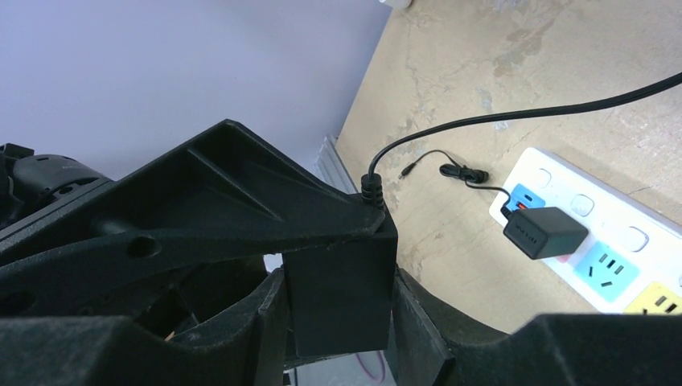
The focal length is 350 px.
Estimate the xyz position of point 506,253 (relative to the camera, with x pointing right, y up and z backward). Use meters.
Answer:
(0.169, -0.060, -0.370)

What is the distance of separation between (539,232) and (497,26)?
0.871ft

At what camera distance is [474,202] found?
412mm

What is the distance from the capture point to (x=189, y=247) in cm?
11.1

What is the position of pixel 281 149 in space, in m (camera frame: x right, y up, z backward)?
(-0.140, 0.102, -0.747)

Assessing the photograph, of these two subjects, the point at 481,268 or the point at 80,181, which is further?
the point at 481,268

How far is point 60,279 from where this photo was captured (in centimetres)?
9.7

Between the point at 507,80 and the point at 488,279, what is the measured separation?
8.72 inches

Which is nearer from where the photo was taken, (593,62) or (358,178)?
(593,62)

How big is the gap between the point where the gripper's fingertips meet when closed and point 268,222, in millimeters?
39

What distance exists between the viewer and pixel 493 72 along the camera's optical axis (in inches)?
15.67

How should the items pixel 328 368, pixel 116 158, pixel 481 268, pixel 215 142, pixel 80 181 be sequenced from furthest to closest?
1. pixel 328 368
2. pixel 116 158
3. pixel 481 268
4. pixel 80 181
5. pixel 215 142

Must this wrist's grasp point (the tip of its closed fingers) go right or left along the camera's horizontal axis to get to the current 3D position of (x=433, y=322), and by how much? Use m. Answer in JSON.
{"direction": "right", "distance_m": 0.025}

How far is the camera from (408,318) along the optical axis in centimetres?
11.2

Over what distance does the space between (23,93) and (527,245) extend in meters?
0.692

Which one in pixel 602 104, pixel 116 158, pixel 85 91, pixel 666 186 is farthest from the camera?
pixel 116 158

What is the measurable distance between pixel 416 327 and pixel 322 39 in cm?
61.0

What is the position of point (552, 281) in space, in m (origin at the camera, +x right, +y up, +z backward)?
(0.193, -0.079, -0.325)

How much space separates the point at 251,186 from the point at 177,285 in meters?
0.058

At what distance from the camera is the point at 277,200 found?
13.3 centimetres

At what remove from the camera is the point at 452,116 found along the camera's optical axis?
17.70 inches

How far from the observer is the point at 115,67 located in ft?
1.753

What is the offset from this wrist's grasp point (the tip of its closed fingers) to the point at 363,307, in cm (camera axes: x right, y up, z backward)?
(0.9, -2.1, -0.1)

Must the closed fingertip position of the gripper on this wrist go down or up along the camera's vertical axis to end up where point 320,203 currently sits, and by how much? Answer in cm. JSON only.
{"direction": "up", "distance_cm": 2.4}

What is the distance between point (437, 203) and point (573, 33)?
0.764 ft

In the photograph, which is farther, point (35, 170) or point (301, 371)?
point (301, 371)

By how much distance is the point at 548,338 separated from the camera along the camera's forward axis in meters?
0.052
